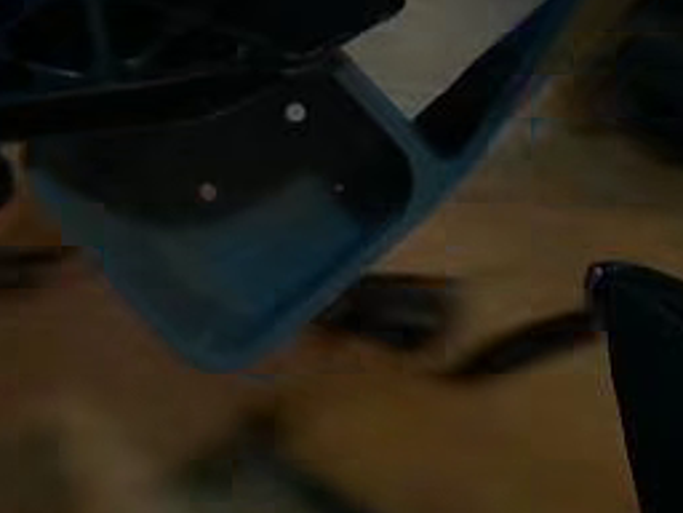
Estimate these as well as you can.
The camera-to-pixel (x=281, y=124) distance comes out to 15.6 cm.
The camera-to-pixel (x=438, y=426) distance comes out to 24.0 cm.
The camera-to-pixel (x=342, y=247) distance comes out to 16.2 cm.
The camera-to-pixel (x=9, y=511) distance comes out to 22.2 cm.
